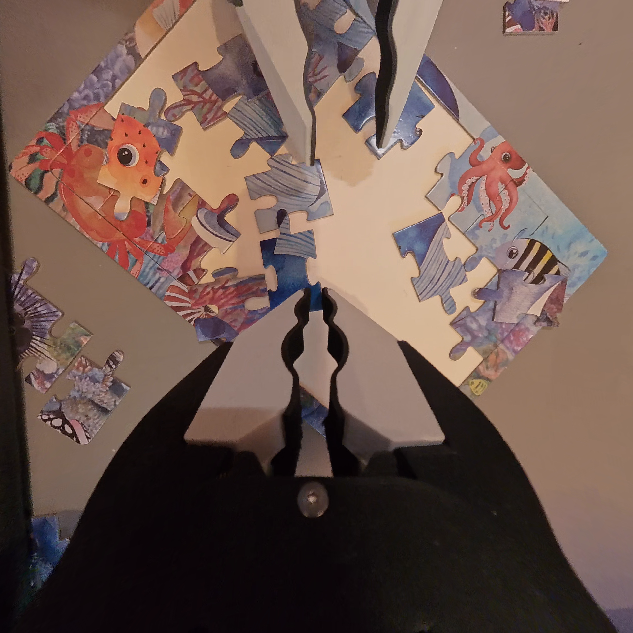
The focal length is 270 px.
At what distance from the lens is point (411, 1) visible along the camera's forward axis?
99 millimetres

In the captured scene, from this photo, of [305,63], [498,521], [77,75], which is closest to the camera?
[498,521]

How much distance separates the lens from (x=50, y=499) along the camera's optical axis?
0.166 m

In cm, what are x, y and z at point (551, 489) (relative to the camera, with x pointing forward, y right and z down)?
(18.7, 16.6, 12.2)

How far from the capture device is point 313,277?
16.6 centimetres

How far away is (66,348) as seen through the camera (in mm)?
160

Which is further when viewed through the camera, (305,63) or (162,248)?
(162,248)

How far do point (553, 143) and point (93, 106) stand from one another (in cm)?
27.8

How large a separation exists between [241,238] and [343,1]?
0.150 meters

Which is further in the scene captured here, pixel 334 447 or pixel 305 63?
pixel 334 447

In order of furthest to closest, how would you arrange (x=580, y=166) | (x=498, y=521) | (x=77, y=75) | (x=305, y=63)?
(x=580, y=166) > (x=77, y=75) > (x=305, y=63) > (x=498, y=521)

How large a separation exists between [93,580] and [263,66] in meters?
0.159

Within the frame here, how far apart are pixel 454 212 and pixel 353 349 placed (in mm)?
134

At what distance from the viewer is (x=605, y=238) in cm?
17.6

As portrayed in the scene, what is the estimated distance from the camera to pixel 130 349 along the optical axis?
16.3 centimetres

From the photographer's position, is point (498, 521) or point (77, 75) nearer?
point (498, 521)

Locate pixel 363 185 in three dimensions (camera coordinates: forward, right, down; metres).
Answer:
(0.164, 0.029, -0.081)

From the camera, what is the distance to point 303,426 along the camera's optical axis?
0.173 m

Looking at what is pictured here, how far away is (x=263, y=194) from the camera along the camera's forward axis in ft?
0.528

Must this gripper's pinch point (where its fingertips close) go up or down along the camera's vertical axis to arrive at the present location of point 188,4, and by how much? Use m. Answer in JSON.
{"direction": "up", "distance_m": 0.161}

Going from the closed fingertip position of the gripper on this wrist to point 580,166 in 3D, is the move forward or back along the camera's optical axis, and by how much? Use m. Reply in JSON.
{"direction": "forward", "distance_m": 0.019}

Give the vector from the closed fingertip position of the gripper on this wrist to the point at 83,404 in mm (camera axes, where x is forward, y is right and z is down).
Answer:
(11, -143, 69)

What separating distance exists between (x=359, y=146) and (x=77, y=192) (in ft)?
0.550

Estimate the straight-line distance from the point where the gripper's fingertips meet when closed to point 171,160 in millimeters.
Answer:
115

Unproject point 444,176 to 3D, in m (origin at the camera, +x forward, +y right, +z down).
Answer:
(0.167, 0.080, -0.088)

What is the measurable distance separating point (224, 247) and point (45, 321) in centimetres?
11.5

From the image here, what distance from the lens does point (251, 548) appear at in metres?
0.043
